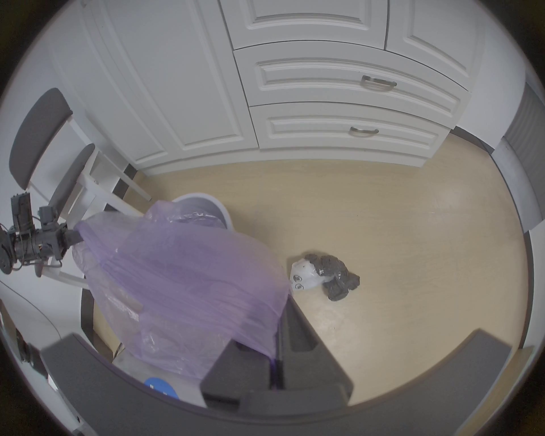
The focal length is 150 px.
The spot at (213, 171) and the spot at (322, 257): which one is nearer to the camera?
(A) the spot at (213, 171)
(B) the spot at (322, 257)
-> B
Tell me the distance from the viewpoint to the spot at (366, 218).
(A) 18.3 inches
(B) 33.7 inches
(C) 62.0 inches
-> A
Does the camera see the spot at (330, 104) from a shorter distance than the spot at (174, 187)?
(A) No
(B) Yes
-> B
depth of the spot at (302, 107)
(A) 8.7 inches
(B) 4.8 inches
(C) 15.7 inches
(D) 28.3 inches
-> C
